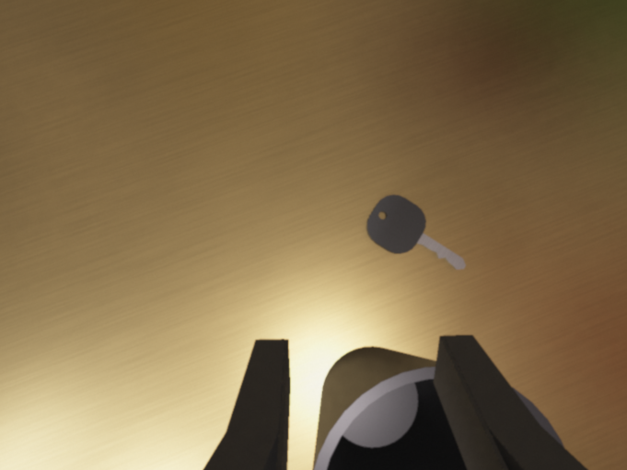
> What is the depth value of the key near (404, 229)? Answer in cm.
20.5 centimeters
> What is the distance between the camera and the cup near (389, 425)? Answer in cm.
19.4 centimeters
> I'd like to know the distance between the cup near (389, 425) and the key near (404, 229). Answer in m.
0.093 meters
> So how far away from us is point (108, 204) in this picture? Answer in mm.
200 millimeters
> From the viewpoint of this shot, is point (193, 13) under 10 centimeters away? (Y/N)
N
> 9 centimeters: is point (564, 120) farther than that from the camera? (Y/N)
Y
